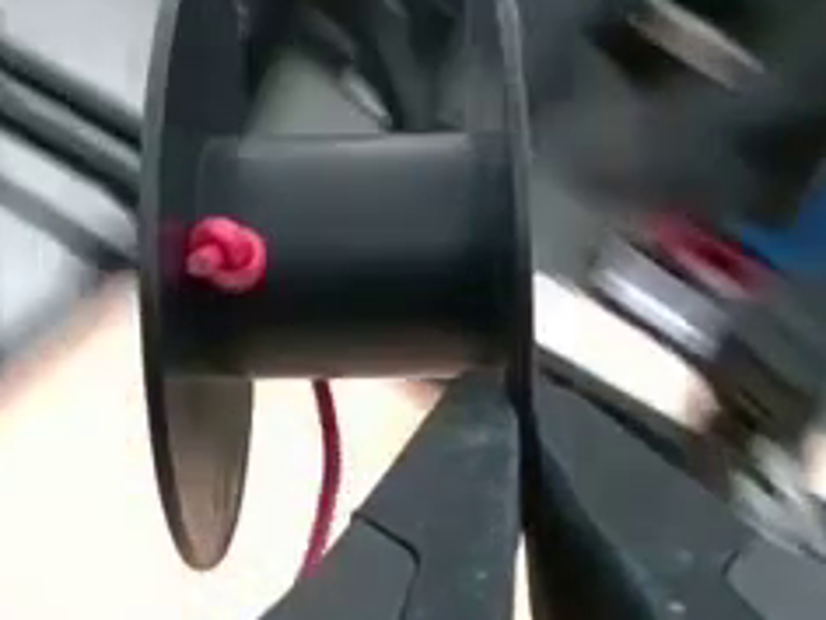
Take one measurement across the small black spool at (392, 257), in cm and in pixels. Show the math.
Actual size ≈ 3.8 cm
Opposite edges: (141, 257), (530, 257)
Size in the image = 530 − 141 = 389 px
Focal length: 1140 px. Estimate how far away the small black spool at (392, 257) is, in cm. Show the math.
Depth = focal length × actual size / size in the image = 1140 × 3.8 / 389 = 11.1 cm
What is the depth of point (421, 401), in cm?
70.0
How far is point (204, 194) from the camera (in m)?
0.122
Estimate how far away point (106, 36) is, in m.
2.464
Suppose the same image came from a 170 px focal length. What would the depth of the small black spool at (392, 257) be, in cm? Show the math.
Depth = focal length × actual size / size in the image = 170 × 3.8 / 389 = 1.7 cm
